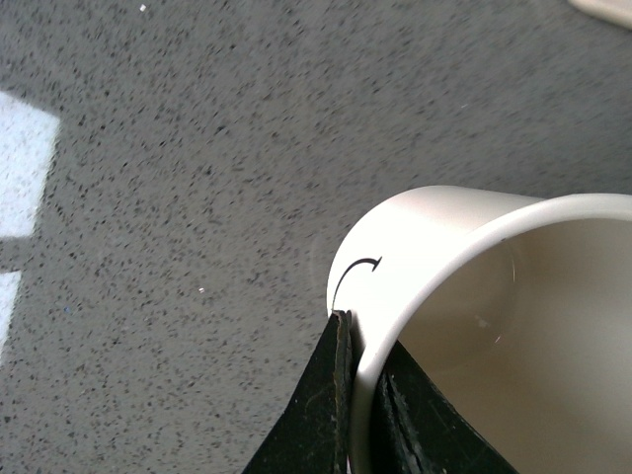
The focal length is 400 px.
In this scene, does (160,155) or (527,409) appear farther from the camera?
(160,155)

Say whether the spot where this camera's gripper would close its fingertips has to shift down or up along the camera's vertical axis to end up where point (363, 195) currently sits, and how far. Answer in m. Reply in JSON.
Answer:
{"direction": "up", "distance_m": 0.048}

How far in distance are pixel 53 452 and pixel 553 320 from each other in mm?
254

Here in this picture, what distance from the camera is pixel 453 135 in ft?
0.729

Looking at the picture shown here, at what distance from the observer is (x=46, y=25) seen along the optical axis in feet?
0.681

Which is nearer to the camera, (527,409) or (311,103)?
(527,409)

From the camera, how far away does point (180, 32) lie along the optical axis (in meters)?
0.212

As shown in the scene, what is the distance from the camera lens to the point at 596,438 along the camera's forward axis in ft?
0.394

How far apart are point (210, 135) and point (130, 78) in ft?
0.172

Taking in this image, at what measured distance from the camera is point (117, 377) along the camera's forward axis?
212 millimetres

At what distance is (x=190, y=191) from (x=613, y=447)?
0.205 meters

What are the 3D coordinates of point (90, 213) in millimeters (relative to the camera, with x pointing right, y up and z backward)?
(-121, 15, -211)

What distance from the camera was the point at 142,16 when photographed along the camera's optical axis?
0.211 m

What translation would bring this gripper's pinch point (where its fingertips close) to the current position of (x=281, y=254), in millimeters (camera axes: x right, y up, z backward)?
(-27, 15, -115)

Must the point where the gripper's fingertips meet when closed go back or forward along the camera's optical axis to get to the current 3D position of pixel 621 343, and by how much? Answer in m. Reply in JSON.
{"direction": "forward", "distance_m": 0.021}

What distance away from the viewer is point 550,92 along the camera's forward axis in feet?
0.743

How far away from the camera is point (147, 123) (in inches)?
8.33

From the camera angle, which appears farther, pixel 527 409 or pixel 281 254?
pixel 281 254

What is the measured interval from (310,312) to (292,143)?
93 millimetres

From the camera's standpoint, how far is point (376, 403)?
73 millimetres

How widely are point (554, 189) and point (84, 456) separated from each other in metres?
0.303

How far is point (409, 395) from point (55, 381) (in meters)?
0.216

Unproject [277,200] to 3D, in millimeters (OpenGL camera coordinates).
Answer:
(-20, 23, -216)

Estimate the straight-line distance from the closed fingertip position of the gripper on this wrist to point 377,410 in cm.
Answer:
3.1

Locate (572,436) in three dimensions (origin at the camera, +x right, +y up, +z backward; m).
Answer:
(0.082, -0.062, -0.125)
